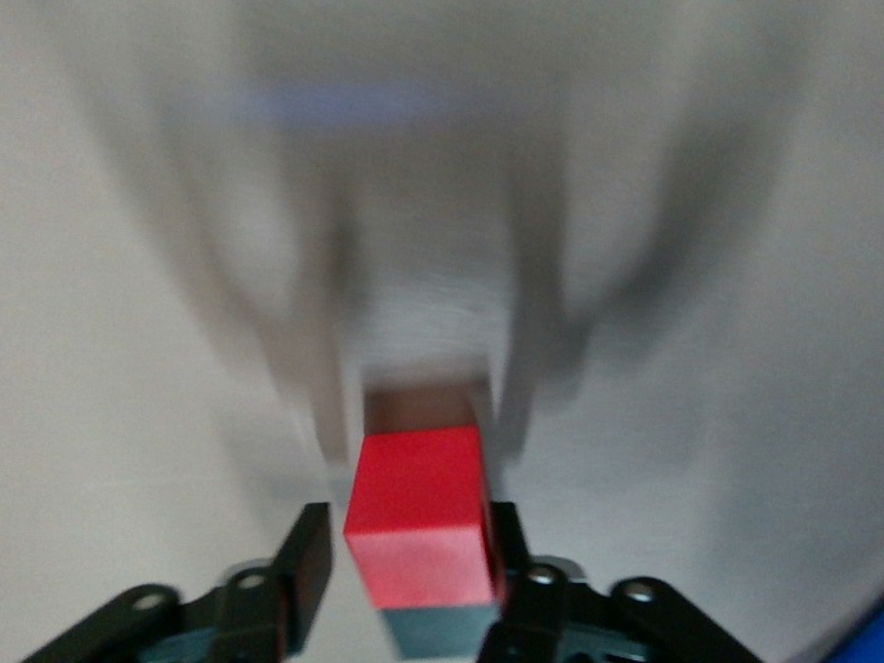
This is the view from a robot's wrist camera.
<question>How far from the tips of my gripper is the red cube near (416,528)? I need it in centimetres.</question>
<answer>3.0 centimetres</answer>
